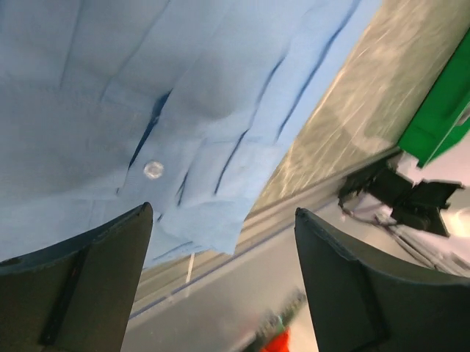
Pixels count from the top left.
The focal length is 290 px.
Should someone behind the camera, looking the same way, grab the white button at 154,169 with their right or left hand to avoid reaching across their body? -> left
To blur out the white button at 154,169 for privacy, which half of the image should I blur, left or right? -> left
